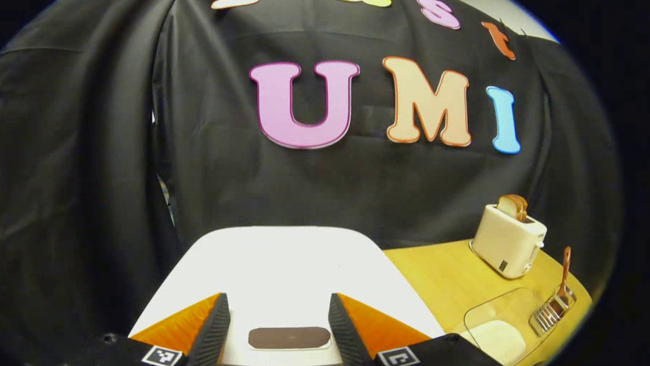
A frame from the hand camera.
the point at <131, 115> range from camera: 0.383 metres
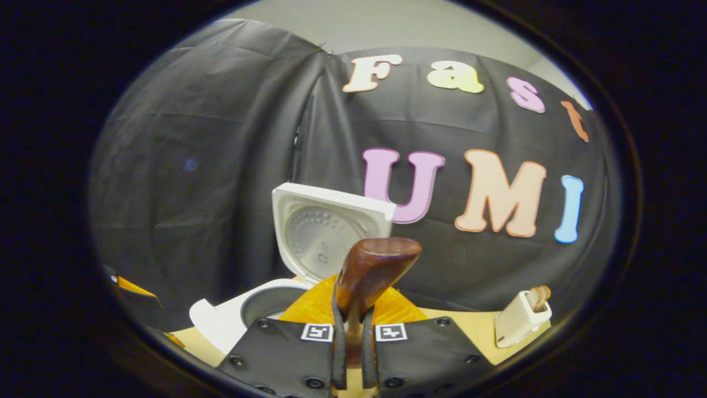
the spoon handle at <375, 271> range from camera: 0.072 metres
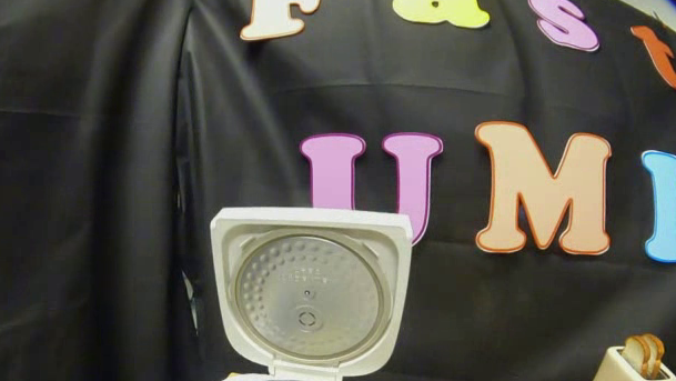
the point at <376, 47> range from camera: 0.745 metres
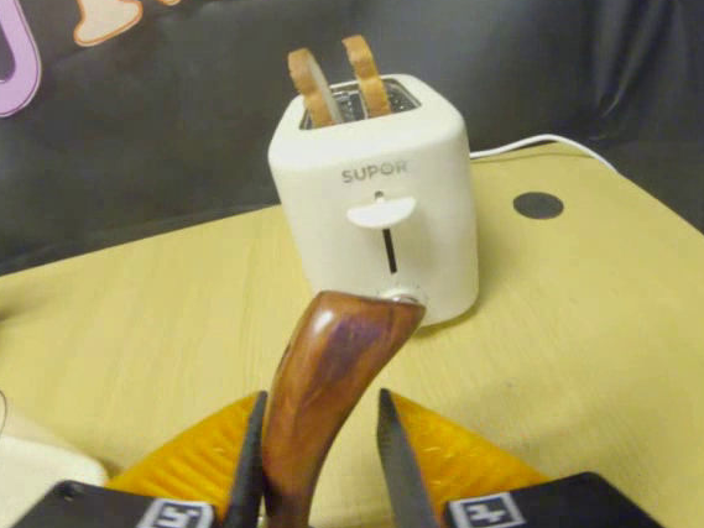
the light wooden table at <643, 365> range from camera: 0.206 metres
